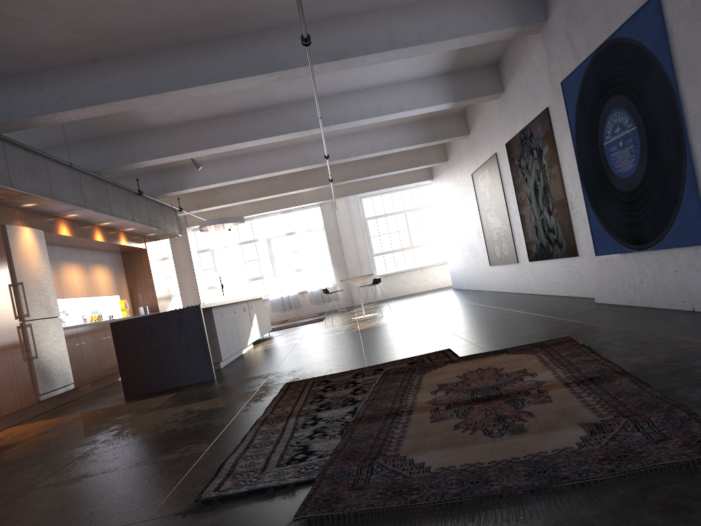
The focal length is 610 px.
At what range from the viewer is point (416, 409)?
3.62m

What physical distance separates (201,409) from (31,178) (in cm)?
421

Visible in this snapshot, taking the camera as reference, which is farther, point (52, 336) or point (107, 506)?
point (52, 336)

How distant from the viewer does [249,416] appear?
4.68 meters

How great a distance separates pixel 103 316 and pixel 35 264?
4159mm

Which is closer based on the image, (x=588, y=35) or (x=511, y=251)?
(x=588, y=35)

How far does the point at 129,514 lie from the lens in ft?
9.37

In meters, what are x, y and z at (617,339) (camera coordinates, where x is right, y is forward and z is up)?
(1.91, 4.80, -0.50)

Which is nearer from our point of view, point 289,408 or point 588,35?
point 289,408

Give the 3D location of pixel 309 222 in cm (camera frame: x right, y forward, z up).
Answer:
(-238, 2143, 188)

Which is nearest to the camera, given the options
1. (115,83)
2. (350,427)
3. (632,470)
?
(632,470)

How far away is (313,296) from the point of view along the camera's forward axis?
21.2m

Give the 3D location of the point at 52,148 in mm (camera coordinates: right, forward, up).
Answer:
(-5268, 9855, 2080)

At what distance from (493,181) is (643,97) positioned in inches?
253

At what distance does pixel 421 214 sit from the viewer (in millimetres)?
21875

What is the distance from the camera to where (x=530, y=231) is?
10.3 m

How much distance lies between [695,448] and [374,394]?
2.51 metres

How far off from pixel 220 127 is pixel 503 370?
733cm

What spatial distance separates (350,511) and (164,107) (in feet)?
27.0

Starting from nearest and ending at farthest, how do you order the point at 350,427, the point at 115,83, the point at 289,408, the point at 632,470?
1. the point at 632,470
2. the point at 350,427
3. the point at 289,408
4. the point at 115,83

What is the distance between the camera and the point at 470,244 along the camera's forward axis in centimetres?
1530

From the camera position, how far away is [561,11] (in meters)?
6.86

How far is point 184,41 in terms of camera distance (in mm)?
7001
